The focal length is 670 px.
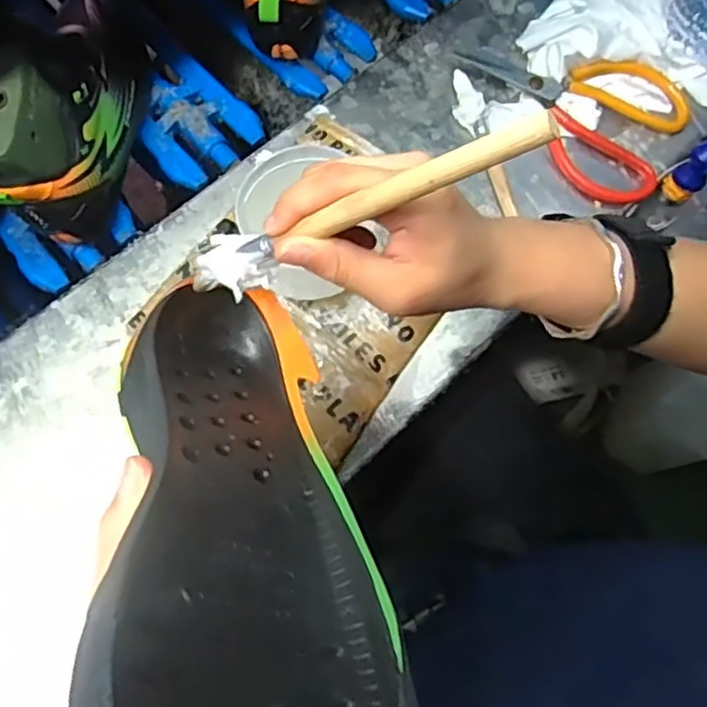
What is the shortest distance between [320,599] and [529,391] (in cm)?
95.6

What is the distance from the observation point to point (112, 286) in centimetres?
49.7

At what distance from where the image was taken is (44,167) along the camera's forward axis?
0.446m

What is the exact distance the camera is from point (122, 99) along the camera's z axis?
1.735ft

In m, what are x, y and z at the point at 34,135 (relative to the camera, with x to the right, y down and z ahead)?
(-0.222, -0.152, 0.436)

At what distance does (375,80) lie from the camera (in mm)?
559

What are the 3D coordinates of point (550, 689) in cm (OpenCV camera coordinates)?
(7.2, 12.1, 28.1)

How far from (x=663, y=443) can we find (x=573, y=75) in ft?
2.401

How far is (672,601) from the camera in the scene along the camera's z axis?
11.25 inches

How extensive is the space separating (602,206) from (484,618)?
12.98 inches

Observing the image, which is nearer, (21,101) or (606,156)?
(21,101)

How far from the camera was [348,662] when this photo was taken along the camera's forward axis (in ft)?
0.777

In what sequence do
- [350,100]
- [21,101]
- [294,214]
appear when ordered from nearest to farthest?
[294,214] → [21,101] → [350,100]

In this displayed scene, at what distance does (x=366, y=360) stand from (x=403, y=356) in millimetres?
26

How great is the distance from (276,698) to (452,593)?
0.852 feet

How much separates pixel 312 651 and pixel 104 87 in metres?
0.459

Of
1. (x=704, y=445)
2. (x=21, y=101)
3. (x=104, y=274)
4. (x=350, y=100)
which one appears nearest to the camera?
(x=21, y=101)

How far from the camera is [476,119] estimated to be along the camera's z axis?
0.540m

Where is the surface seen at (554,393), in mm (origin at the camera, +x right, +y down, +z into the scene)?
(332, 54, 1160)

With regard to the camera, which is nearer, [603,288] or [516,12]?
[603,288]

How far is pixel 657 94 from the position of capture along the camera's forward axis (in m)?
0.563

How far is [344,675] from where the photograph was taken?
0.233 m

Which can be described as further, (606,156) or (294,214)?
(606,156)
